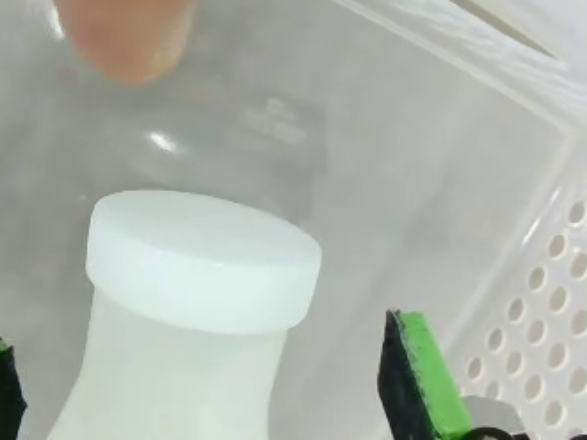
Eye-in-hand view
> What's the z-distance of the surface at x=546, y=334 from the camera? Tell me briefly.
18.8cm from the camera.
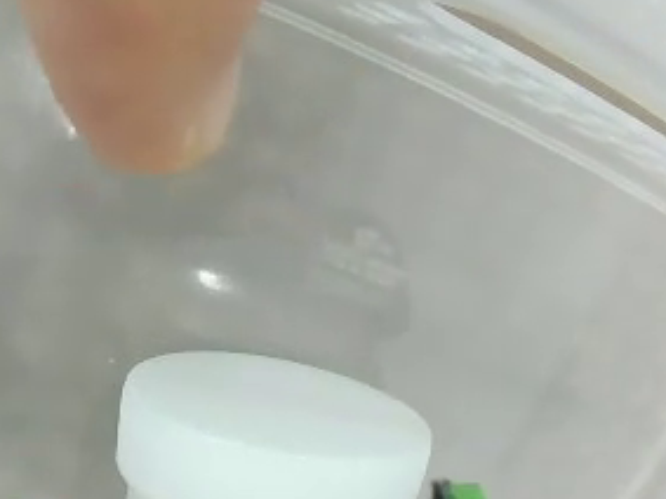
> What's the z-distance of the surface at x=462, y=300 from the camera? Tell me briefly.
17.3cm from the camera.
